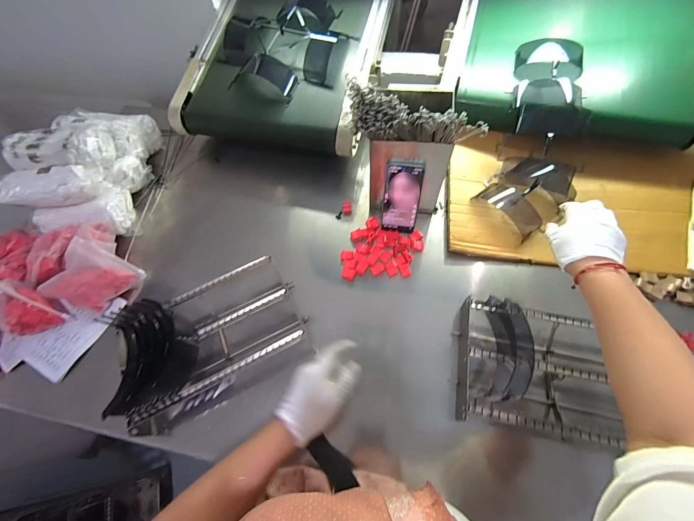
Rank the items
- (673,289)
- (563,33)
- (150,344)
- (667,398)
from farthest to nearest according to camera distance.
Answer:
(563,33)
(673,289)
(150,344)
(667,398)

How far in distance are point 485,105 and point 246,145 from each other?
595 mm

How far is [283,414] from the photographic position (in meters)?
0.387

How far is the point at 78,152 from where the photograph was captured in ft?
2.071

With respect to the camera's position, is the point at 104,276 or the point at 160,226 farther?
the point at 160,226

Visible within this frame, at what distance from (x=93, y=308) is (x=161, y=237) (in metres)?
0.218

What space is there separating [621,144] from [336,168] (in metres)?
0.657

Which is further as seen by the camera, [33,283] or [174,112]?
[174,112]

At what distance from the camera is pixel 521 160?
0.695 m

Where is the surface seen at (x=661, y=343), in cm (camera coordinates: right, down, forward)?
(34.4, 9.0, 32.3)

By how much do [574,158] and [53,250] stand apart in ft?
3.756

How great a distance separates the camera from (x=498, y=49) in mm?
738

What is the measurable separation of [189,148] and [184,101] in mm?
137

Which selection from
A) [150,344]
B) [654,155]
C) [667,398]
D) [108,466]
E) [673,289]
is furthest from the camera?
[108,466]

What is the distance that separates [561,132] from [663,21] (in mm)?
363

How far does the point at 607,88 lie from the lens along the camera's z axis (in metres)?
0.667

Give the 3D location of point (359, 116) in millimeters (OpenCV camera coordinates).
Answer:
(21, -233, 476)

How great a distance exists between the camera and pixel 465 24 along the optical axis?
763 mm

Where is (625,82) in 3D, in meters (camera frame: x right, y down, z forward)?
(0.630, -0.403, 0.665)

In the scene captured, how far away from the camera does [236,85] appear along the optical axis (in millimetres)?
736

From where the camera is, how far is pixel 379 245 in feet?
2.145

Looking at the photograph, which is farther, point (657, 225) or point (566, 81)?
point (566, 81)

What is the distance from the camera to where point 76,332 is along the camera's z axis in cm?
58.5
